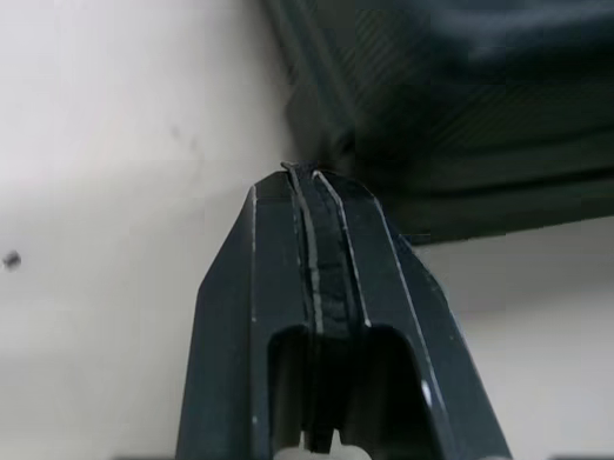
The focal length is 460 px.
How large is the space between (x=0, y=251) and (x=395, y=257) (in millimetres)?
108

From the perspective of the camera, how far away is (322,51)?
93 mm

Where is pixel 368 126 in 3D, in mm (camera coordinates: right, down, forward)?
(10, -17, 78)

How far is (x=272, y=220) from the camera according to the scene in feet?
0.22

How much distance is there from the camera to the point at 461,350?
5.9 centimetres

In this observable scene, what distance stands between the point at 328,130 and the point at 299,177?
0.71 inches

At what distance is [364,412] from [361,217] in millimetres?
27

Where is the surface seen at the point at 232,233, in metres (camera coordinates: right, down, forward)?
(-0.011, 0.000, 0.068)

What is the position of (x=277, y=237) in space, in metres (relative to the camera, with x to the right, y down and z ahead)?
(-0.004, 0.001, 0.065)

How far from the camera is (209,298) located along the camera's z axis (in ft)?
0.20

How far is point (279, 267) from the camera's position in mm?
62

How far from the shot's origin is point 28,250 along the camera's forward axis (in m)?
0.12

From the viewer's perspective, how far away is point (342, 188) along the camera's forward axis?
75 millimetres

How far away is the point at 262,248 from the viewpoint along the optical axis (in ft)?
0.21

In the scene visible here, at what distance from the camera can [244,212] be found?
2.80 inches

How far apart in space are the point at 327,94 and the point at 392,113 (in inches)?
0.92
